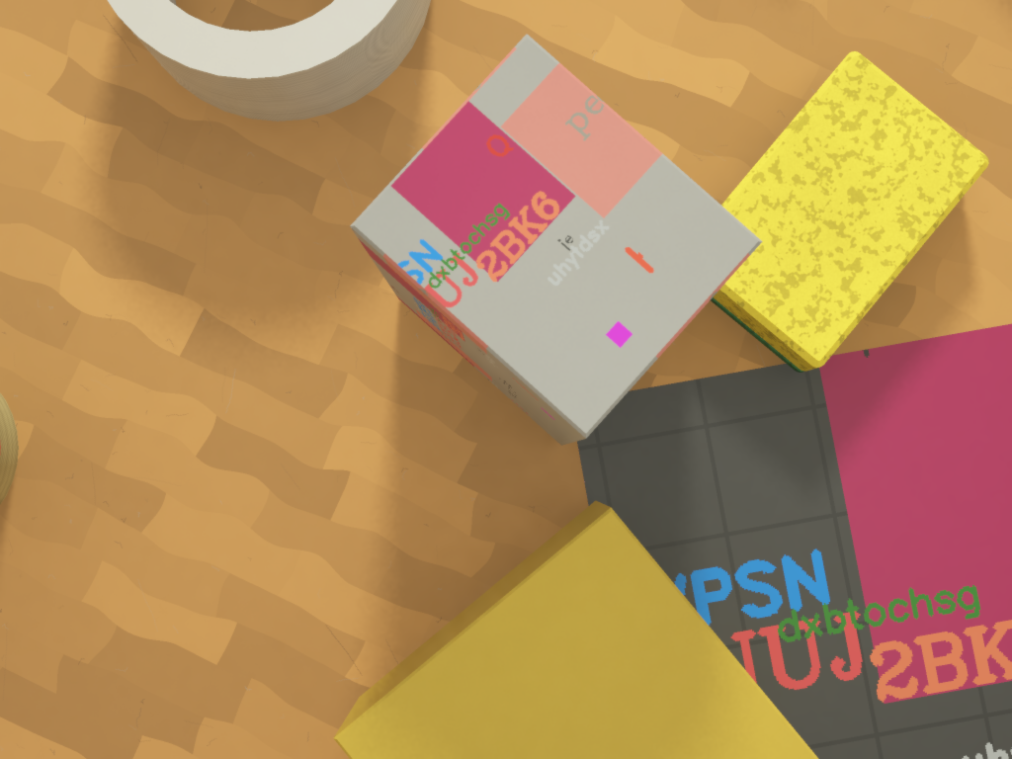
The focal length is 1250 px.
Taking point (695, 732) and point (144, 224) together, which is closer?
point (695, 732)

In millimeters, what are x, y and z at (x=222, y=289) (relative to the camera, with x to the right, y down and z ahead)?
(-96, -31, 423)

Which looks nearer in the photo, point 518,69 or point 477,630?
point 518,69

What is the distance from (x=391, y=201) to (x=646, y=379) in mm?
155

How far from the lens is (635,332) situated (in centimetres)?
28.9

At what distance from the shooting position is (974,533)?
0.417 meters

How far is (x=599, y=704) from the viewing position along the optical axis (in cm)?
35.1

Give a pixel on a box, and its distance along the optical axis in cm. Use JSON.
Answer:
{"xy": [550, 242], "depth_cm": 29.0}

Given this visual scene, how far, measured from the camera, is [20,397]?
1.381 ft

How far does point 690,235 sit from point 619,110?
0.489 feet

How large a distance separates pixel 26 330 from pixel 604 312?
0.228 metres

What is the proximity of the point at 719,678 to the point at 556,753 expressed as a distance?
5.1 cm

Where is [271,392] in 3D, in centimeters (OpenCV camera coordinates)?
(-7.9, 0.4, 42.1)

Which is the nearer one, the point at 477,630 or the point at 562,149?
the point at 562,149

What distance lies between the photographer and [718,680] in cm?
35.2

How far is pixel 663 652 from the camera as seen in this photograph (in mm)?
352

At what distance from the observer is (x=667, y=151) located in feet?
1.398

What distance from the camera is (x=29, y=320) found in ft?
1.386
